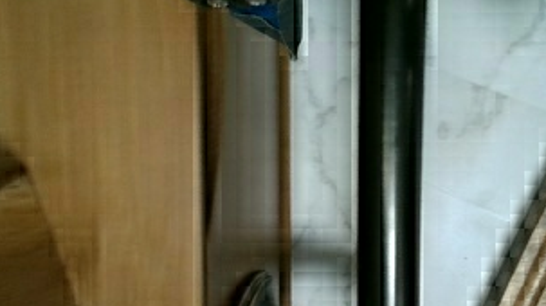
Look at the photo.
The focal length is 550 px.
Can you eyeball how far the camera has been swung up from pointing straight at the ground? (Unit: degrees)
13 deg.
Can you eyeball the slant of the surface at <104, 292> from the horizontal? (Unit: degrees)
0 deg.
